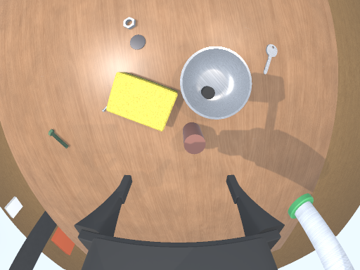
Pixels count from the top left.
How far from the camera would you say the nut at (132, 25) is? Round it. Write numbers in words. Seventeen centimetres.
What is the depth value of the point at (30, 192)? Round it. Write numbers in words. One hundred nineteen centimetres.
How far off is the sponge at (141, 100) from the bowl at (219, 77)? Round it. Write numbers in words. Twelve centimetres.
what depth is the coin at (137, 42) at
Round it. Write numbers in words. Nineteen centimetres.
